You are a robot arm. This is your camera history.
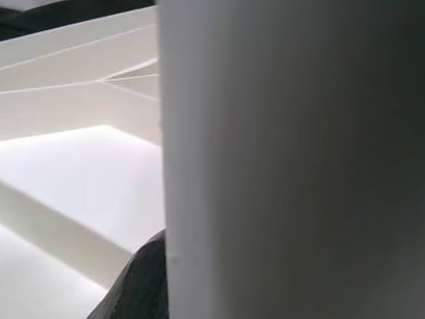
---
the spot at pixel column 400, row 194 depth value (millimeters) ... 47
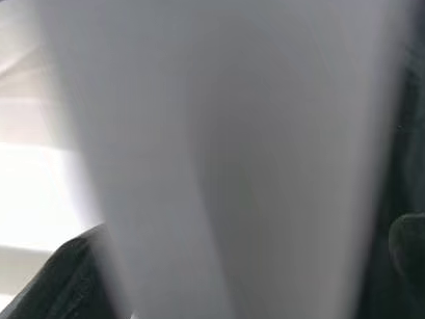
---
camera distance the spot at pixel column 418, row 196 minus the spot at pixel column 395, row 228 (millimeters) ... 74
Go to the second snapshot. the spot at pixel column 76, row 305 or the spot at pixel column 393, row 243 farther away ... spot at pixel column 393, row 243
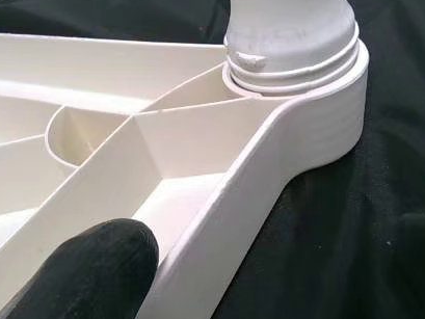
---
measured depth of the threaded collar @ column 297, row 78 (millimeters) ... 149
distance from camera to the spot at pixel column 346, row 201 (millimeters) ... 161
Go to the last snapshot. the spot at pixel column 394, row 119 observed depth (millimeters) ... 190
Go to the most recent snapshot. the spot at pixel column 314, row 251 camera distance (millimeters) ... 146
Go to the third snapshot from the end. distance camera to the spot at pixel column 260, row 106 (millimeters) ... 50
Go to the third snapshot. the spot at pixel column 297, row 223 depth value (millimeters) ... 157
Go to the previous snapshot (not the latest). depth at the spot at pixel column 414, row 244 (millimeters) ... 86
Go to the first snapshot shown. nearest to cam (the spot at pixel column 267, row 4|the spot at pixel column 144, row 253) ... spot at pixel column 267, row 4
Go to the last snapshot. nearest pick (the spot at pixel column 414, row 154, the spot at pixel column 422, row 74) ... spot at pixel column 414, row 154
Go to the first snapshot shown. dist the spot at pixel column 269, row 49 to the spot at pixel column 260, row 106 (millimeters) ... 7
